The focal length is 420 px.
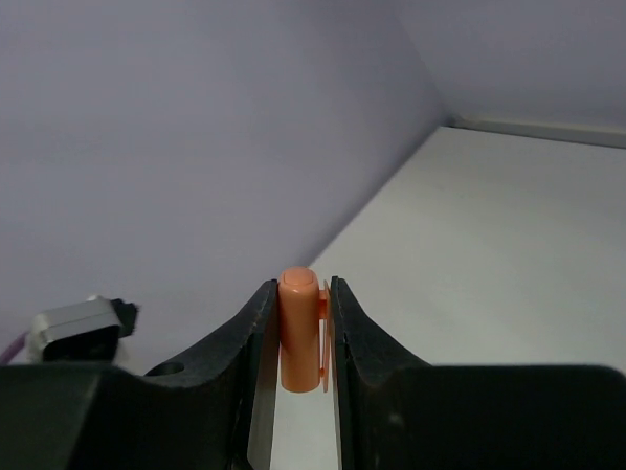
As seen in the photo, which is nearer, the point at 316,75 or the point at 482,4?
the point at 482,4

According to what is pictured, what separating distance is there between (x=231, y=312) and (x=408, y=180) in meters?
0.407

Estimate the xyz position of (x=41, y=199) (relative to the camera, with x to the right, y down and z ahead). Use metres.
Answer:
(-0.380, -0.050, 0.581)

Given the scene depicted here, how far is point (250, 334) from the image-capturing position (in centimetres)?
9.5

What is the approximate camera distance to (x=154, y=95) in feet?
1.968

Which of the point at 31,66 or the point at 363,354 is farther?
the point at 31,66

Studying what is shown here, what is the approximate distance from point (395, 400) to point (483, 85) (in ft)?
2.450

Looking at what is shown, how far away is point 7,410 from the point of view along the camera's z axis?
1.29 inches

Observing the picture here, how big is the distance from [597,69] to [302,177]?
1.479 ft

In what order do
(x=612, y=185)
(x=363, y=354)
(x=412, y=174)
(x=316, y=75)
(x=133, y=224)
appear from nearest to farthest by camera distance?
(x=363, y=354) → (x=612, y=185) → (x=133, y=224) → (x=316, y=75) → (x=412, y=174)

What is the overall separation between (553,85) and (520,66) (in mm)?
53

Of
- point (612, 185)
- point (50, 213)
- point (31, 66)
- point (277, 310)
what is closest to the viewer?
point (277, 310)

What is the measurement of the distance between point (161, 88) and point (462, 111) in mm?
531

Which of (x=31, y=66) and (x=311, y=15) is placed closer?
(x=31, y=66)

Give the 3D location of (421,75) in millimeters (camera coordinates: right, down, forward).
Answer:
(203, -298, 768)

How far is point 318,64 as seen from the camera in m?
0.683

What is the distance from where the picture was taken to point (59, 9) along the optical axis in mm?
524

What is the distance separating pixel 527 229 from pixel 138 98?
1.842ft

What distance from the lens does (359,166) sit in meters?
0.775

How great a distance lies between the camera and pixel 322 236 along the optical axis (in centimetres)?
78.9

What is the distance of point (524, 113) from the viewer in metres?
0.653

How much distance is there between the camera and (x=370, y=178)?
79.1 centimetres

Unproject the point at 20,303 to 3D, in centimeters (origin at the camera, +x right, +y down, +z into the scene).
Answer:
(-43.1, 10.0, 61.2)
